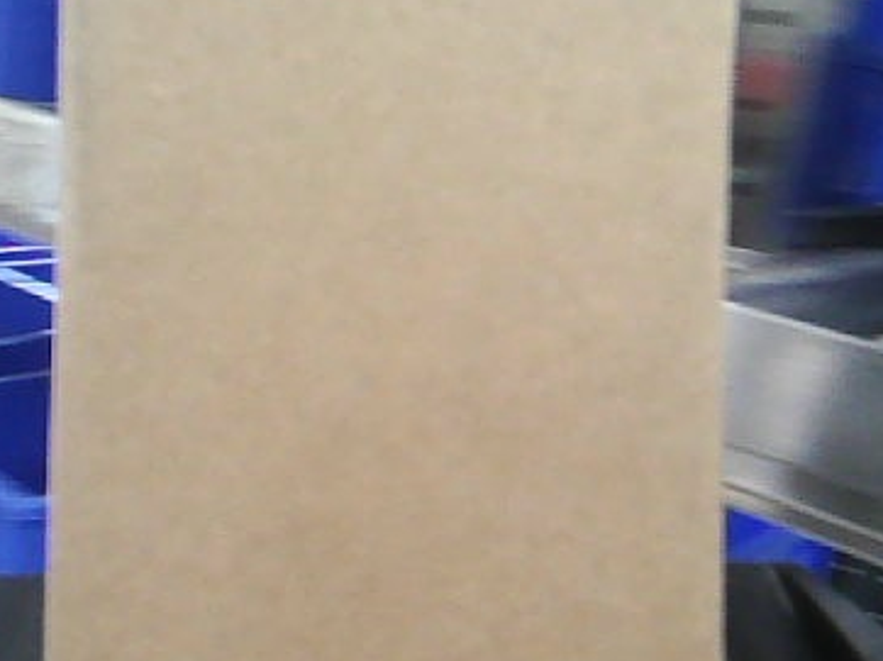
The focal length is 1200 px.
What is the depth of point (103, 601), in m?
0.083
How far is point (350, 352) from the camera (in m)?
0.083
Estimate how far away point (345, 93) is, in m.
0.083
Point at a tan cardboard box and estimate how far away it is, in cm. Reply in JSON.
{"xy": [389, 362], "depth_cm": 8.3}
